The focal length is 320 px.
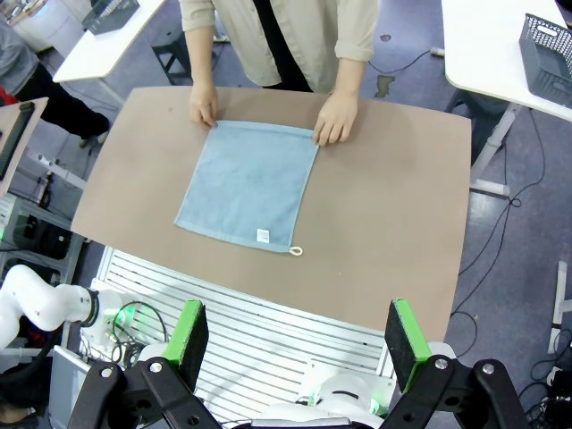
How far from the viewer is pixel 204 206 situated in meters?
0.87

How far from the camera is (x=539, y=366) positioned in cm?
120.3

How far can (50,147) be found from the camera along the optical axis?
249.8 centimetres

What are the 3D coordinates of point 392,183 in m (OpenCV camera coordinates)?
(0.261, -0.091, 0.772)

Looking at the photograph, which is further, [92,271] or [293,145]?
[92,271]

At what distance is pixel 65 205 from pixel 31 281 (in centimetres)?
194.4

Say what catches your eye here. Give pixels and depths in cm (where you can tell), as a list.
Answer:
- light blue-grey towel (250, 183): 85.6 cm
- dark grey mesh basket (545, 45)

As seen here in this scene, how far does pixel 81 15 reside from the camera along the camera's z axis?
2499 mm

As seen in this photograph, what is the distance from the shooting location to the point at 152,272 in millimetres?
1009

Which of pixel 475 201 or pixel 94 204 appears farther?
pixel 475 201

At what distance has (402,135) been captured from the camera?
0.81m

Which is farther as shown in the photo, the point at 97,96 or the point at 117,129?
the point at 97,96

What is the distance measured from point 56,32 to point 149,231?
2773 mm

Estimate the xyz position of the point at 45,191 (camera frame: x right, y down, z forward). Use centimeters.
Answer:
(-205.7, -24.6, 221.0)

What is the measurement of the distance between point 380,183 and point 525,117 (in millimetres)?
1640

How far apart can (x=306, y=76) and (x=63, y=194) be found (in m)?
2.31

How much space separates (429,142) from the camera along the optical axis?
0.78 meters

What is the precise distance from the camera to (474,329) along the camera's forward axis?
1.37 m
